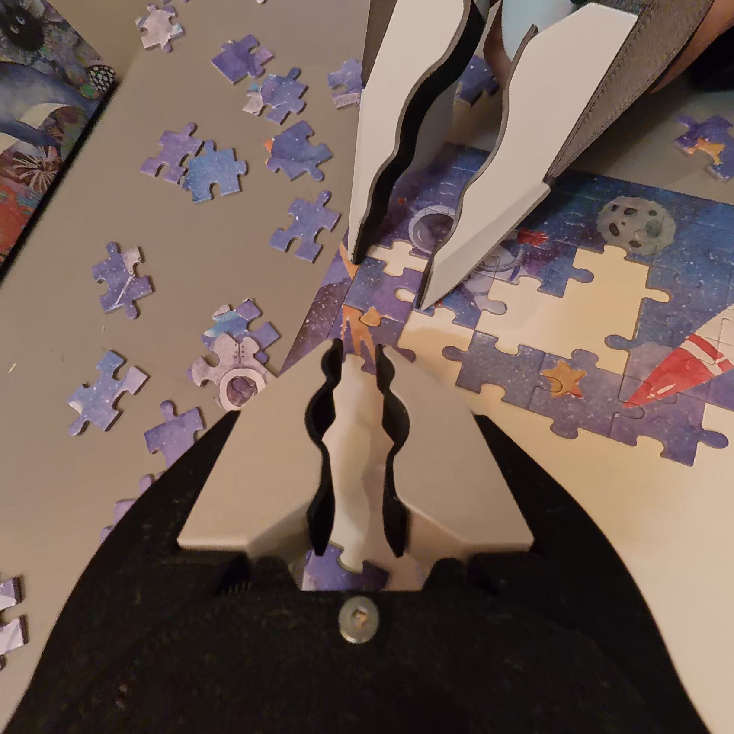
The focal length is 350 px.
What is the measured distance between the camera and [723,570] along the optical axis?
4.84 inches

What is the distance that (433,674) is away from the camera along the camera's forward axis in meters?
0.043

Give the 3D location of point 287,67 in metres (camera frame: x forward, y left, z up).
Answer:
(0.223, 0.050, 0.182)

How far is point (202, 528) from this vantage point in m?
0.064

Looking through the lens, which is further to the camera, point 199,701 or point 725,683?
point 725,683

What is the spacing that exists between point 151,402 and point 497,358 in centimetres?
16.2

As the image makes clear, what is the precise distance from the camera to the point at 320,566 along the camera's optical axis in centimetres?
13.5

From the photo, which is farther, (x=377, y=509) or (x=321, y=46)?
(x=321, y=46)

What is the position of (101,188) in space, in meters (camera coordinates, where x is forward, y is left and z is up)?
(0.207, 0.155, 0.102)

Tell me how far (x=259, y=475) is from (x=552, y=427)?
0.122 metres

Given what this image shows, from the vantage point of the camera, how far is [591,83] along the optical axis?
0.346 feet

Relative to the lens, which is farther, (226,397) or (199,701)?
(226,397)

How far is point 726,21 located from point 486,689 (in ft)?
0.627

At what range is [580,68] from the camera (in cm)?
10.5

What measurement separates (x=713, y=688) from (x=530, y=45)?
0.704 ft

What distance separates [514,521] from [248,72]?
0.280 meters

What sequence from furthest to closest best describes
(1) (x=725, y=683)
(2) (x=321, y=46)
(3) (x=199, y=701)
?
1. (2) (x=321, y=46)
2. (1) (x=725, y=683)
3. (3) (x=199, y=701)

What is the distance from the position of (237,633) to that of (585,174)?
0.738 feet

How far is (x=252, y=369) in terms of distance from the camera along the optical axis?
16.3 cm

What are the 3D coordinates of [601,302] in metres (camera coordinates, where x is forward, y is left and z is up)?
(0.158, -0.104, 0.028)

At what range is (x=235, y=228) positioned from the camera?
191 millimetres

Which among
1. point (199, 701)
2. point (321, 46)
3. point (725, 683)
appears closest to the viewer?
point (199, 701)

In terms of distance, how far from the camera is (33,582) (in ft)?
0.472
